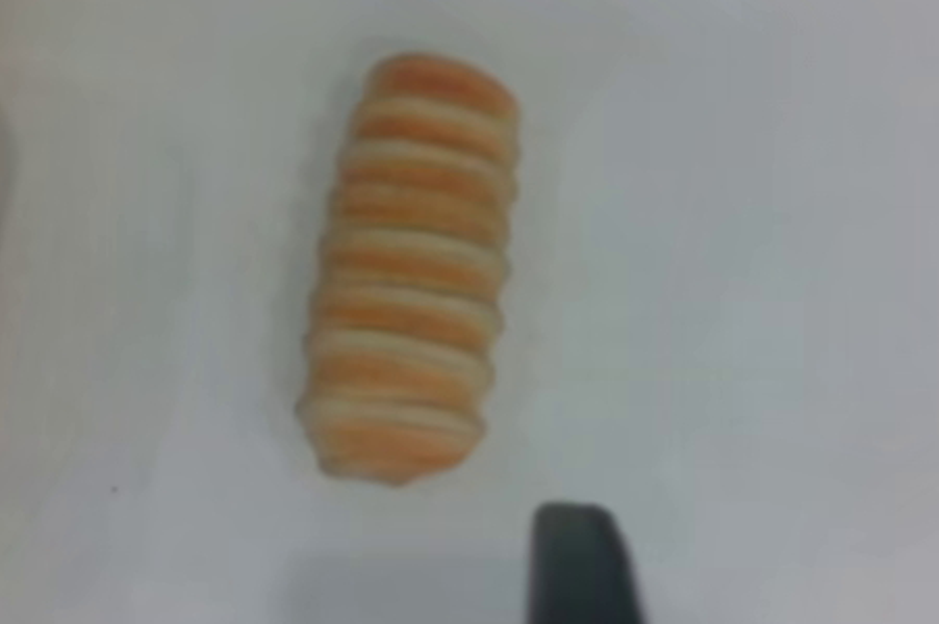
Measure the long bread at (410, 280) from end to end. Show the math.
True span ≈ 14.2 cm
Opposite edges: (381, 481), (444, 57)
Span in pixels = sqrt((444 - 381)^2 + (481 - 57)^2) = 429 px
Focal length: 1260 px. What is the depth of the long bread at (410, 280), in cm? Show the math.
Distance from the camera = focal length * true span / span in pixels = 1260 * 14.2 / 429 = 41.7 cm
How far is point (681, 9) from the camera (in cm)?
48.1
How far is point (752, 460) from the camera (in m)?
0.435
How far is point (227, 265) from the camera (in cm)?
43.3
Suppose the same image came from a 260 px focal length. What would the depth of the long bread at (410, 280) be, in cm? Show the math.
Distance from the camera = focal length * true span / span in pixels = 260 * 14.2 / 429 = 8.6 cm
